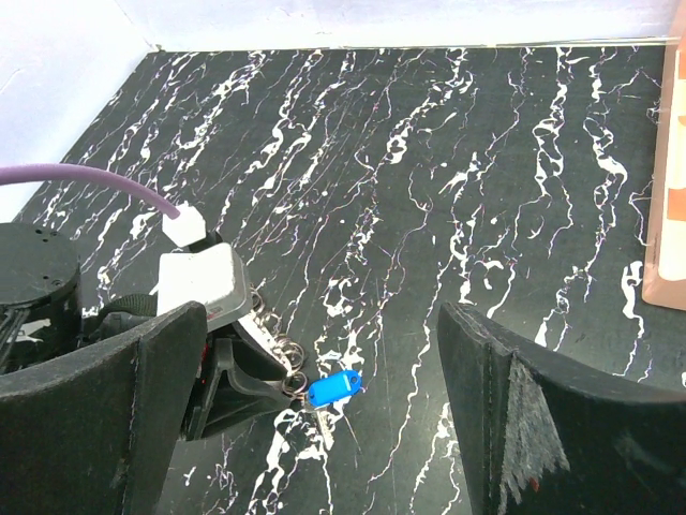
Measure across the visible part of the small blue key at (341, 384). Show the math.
Physical span ≈ 4.9 cm
Opposite edges: (308, 397), (360, 378)
Apparent span = √((360 - 308)² + (397 - 378)²) = 55 px
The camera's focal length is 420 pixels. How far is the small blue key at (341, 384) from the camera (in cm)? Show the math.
Depth = focal length · physical span / apparent span = 420 · 4.9 / 55 = 37.4 cm
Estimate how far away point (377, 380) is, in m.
0.361
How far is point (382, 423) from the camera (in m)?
0.342
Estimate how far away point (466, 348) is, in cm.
11.7
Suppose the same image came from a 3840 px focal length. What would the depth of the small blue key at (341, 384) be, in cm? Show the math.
Depth = focal length · physical span / apparent span = 3840 · 4.9 / 55 = 342.1 cm
